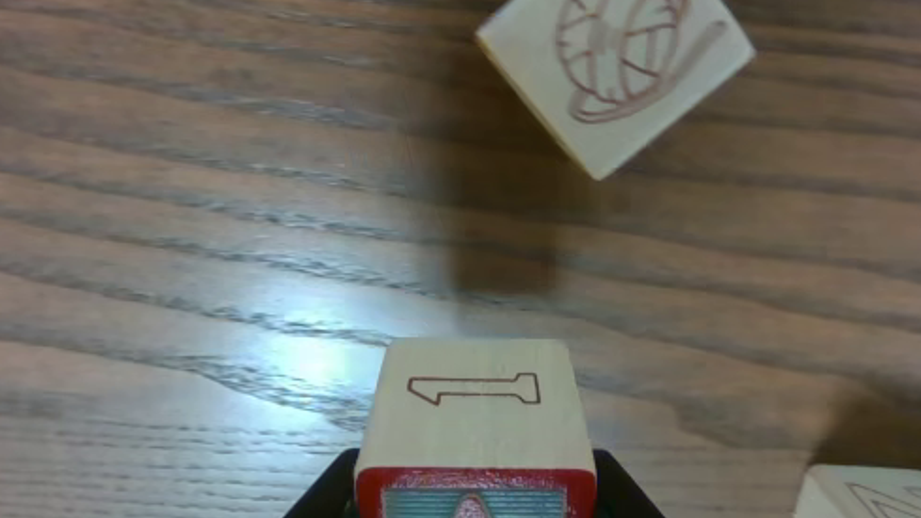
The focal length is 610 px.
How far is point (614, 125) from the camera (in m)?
0.09
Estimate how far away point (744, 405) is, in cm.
14.1
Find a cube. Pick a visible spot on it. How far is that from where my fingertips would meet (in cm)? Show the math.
Where the fingertips would meet: pixel (464, 483), depth ≈ 9.5 cm
Cube: pixel (475, 464), depth ≈ 7.6 cm
Forward = object depth − fingertip depth = 7.6 − 9.5 = -1.9 cm
Right of the fingertips ≈ 0.2 cm
Down from the fingertips ≈ -0.9 cm
Distance = √(forward² + right² + down²) = √((-1.9)² + 0.2² + (-0.9)²) = 2.1 cm
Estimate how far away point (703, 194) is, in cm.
12.6
